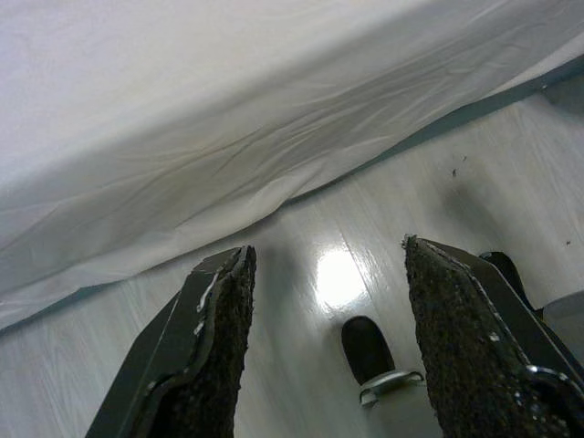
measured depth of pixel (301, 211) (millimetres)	652
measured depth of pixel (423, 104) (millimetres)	350
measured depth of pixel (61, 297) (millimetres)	420
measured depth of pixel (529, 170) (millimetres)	637
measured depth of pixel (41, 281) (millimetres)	357
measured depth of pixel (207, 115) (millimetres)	235
